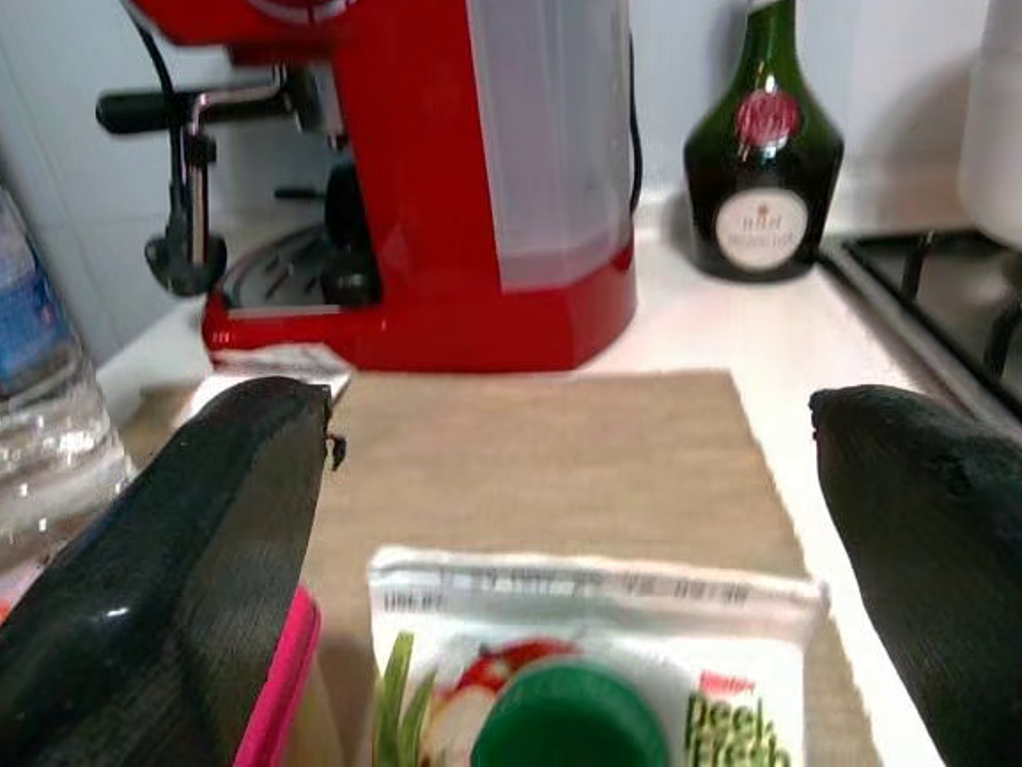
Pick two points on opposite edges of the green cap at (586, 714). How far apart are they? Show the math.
Physical size ≈ 2.5 cm
Opposite edges: (489, 714), (656, 714)
Apparent size = 656 − 489 = 167 px
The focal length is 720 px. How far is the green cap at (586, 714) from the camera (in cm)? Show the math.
Depth = focal length × physical size / apparent size = 720 × 2.5 / 167 = 10.8 cm
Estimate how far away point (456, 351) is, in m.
0.39
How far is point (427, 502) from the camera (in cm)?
29.8
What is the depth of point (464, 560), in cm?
11.6
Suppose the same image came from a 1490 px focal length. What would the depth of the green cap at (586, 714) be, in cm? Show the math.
Depth = focal length × physical size / apparent size = 1490 × 2.5 / 167 = 22.3 cm
